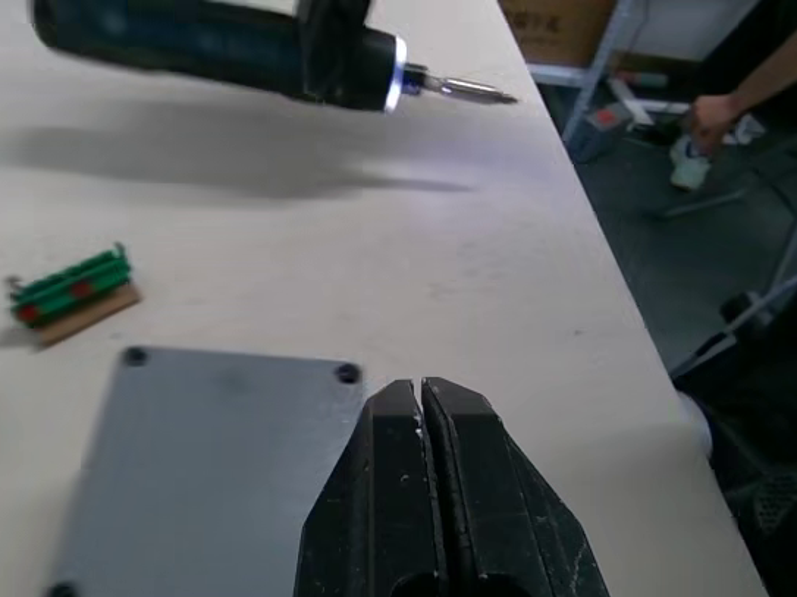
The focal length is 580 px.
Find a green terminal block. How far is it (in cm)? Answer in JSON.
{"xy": [47, 299], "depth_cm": 22.4}
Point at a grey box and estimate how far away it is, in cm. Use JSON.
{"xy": [217, 448], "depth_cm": 15.3}
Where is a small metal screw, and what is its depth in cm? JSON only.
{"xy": [348, 373], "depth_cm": 17.3}
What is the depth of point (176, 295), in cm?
25.3
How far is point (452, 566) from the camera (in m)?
0.061
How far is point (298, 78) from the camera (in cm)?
27.9
